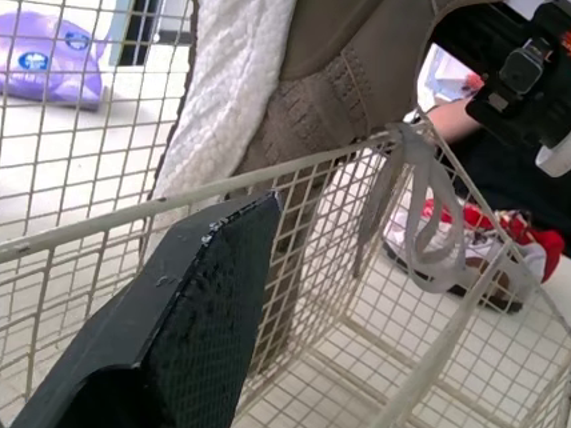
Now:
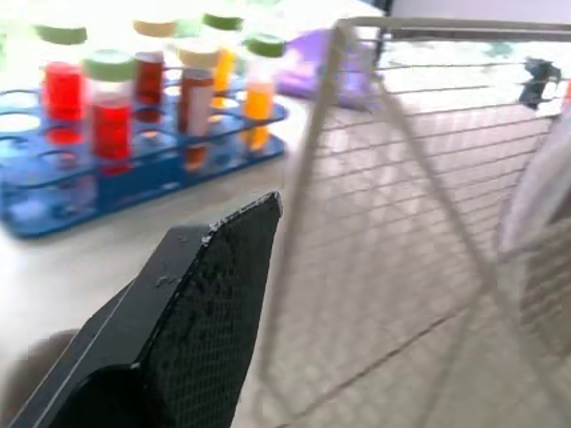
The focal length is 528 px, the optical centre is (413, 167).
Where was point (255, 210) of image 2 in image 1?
on the gripper
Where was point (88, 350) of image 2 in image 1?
on the gripper
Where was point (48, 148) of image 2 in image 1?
out of view
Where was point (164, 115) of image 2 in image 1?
out of view
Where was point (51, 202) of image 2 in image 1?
out of view
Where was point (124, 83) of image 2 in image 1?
out of view
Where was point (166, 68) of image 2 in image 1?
out of view
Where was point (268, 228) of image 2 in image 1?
on the gripper
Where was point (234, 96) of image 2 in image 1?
out of view
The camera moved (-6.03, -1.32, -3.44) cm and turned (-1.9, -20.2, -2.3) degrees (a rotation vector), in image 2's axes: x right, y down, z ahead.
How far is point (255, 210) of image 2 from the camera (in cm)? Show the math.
Match in image 1: it moves with the camera, so can't triangulate
Estimated depth ~ 8.8 cm
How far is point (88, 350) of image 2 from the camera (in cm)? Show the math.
Match in image 1: it moves with the camera, so can't triangulate
Estimated depth ~ 5.7 cm
